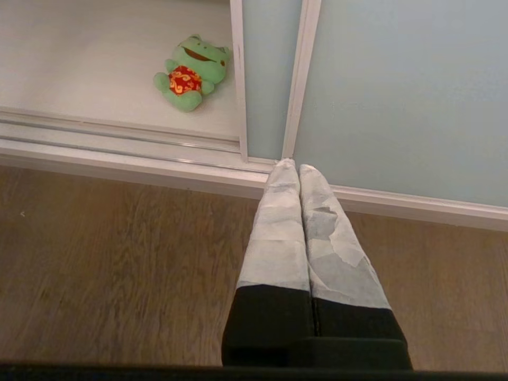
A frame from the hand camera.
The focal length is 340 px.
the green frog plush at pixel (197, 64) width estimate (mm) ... 158
